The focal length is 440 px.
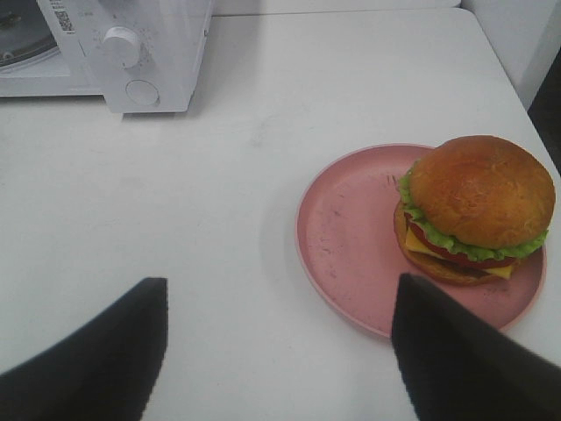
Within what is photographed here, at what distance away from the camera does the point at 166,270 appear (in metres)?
0.398

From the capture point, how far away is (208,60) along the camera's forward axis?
23.78 inches

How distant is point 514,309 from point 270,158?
0.887 ft

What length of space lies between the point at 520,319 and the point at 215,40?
51.7cm

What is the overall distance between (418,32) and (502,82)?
0.485 feet

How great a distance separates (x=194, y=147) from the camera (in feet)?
1.628

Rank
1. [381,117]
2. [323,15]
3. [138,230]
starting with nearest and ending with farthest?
[138,230] < [381,117] < [323,15]

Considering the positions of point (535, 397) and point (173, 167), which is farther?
point (173, 167)

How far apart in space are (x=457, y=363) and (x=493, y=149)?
0.271m

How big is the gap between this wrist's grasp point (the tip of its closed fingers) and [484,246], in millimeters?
244

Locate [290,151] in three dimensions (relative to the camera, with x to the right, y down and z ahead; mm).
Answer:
(11, -47, 489)

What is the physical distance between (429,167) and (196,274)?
0.219m

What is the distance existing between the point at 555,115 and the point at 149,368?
1.992 feet

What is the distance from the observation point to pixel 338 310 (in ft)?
1.139

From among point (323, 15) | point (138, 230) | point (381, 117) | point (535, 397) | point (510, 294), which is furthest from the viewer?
point (323, 15)

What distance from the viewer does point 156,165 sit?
48.2cm

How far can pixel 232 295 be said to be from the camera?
0.379 meters

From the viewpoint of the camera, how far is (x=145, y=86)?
48.0cm

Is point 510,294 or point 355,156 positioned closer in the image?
point 510,294

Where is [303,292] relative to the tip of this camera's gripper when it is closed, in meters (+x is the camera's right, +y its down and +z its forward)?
(0.020, 0.054, 0.258)

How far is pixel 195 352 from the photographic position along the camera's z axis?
0.348m

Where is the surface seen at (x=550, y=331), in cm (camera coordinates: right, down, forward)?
(21.4, 10.9, 34.9)

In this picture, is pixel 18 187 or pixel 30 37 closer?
pixel 18 187

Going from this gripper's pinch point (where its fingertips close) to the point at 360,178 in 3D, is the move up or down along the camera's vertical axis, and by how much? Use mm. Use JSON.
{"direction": "up", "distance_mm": 46}

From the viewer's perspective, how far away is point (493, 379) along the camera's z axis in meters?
0.073

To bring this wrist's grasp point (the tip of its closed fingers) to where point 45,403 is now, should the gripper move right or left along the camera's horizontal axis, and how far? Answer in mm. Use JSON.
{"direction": "left", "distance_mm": 33}

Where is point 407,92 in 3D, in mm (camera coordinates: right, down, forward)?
(159, -126, 550)
